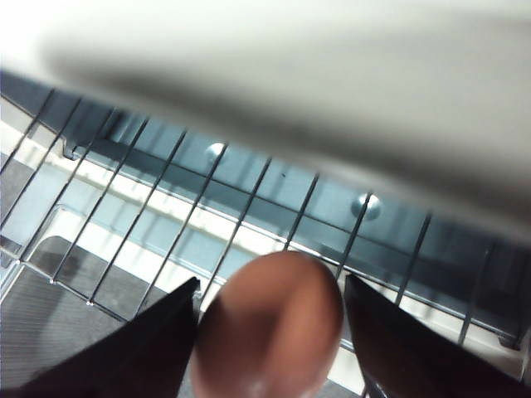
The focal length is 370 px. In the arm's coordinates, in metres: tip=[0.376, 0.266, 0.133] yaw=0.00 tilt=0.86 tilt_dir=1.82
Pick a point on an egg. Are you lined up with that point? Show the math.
Egg: at (270, 335)
Going straight down, the gripper lands at: (275, 287)
Error right in the image: about 0.003 m
Error up in the image: about -0.017 m
Image right, in the arm's axes = (cos(yaw), sin(yaw)) = (cos(0.00), sin(0.00)) = (1.000, 0.000)
Image up, in the arm's axes = (-sin(yaw), cos(yaw)) = (0.000, 1.000)
Move = error right * image right + error up * image up = 0.003 * (1.000, 0.000) + (-0.017) * (0.000, 1.000) = (0.003, -0.017) m
New position = tip + move = (0.376, 0.266) + (0.003, -0.017) = (0.379, 0.249) m
Distance to move = sqrt(0.003^2 + (-0.017)^2) = 0.017 m
Lined up (within 0.02 m)? 0.017 < 0.02, so yes
